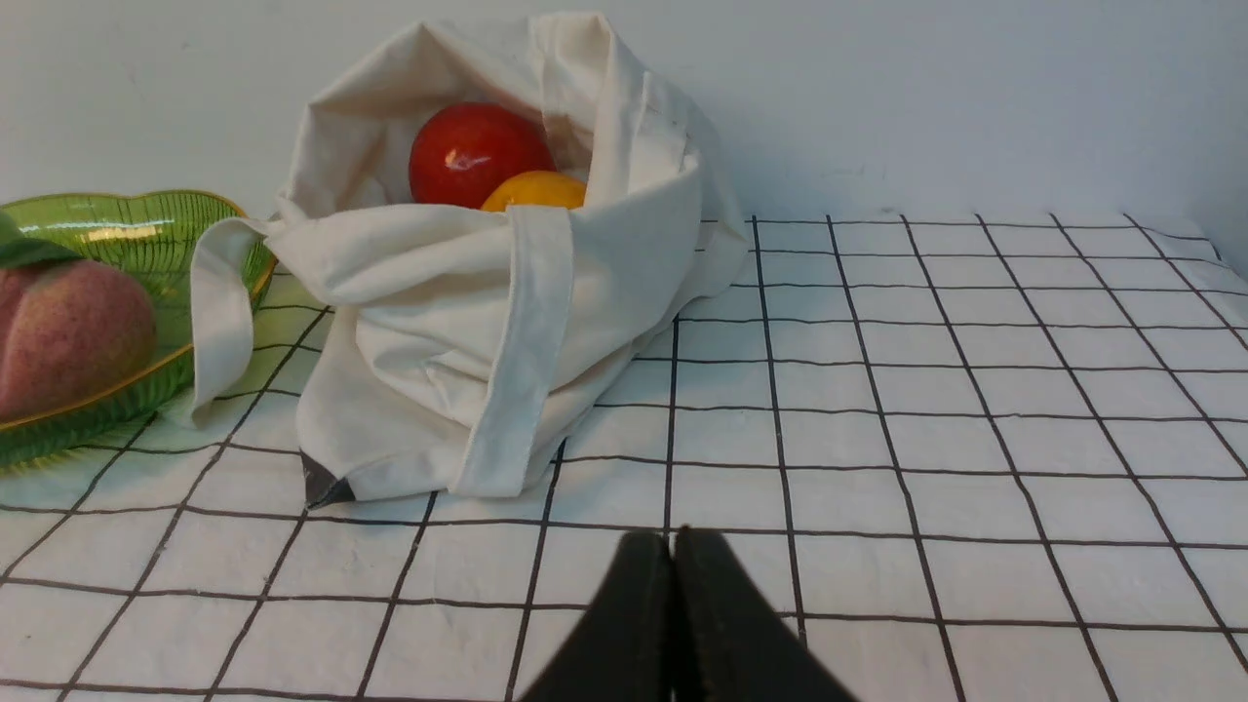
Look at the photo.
> How much jaw opening does the fruit at [479, 144] require?
Options: 117mm | 33mm | 77mm | 51mm
77mm
